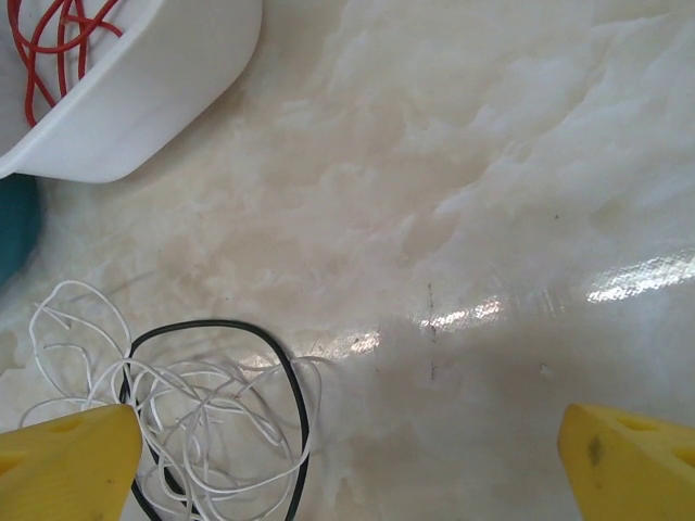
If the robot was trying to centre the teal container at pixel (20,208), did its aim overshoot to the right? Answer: Yes
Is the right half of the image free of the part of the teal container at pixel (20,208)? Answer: Yes
